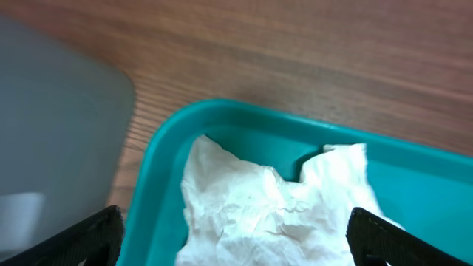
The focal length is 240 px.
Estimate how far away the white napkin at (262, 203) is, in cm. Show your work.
Physical size ≈ 11.5 cm
Endpoints: (185, 200), (380, 210)
Apparent size = √((380 − 185)² + (210 − 200)²) = 195 px
Depth = focal length × physical size ÷ apparent size = 240 × 11.5 ÷ 195 = 14.2 cm
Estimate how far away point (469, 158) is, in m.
0.135
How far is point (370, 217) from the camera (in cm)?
8.1
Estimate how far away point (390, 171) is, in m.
0.154
